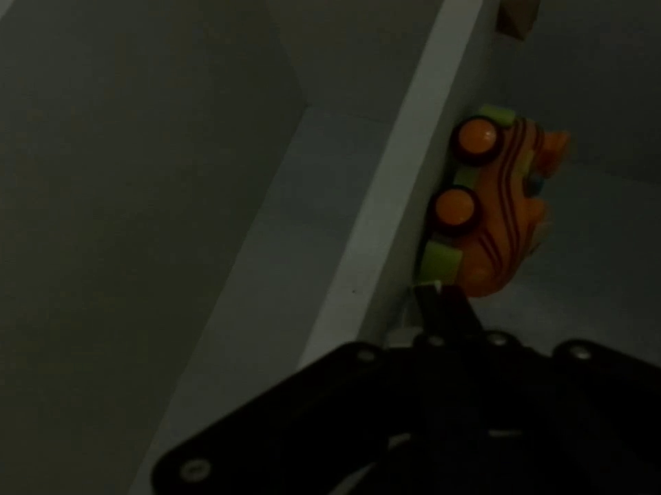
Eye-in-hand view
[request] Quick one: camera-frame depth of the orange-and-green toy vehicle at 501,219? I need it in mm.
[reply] Somewhere near 281 millimetres.
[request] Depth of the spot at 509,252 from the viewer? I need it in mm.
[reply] Maybe 280 millimetres.
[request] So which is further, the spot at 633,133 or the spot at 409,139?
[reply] I'd go with the spot at 633,133.
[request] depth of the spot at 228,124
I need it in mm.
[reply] Somewhere near 578 millimetres.
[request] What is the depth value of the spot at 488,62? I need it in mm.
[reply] 331 millimetres, roughly.
